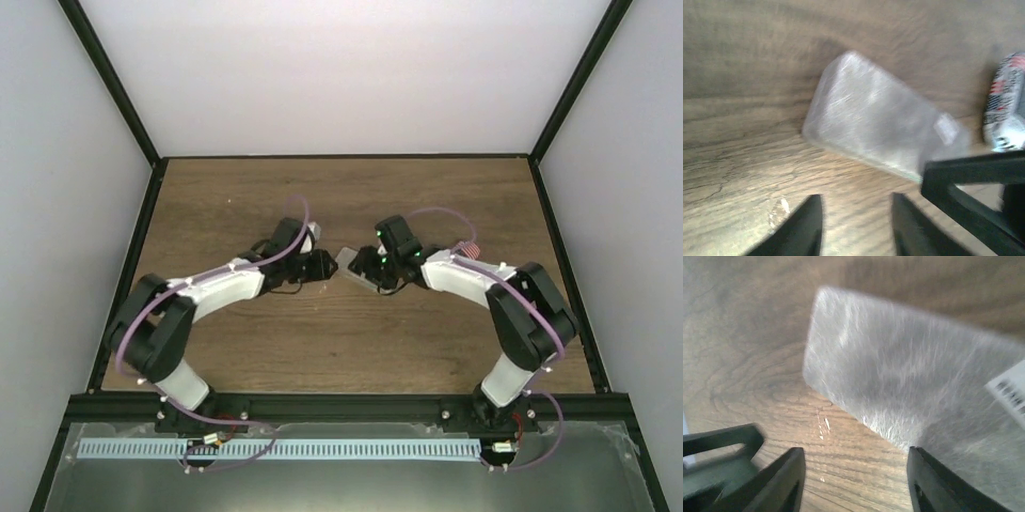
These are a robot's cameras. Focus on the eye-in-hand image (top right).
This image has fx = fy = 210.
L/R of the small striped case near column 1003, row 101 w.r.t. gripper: right
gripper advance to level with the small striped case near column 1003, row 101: 0.200 m
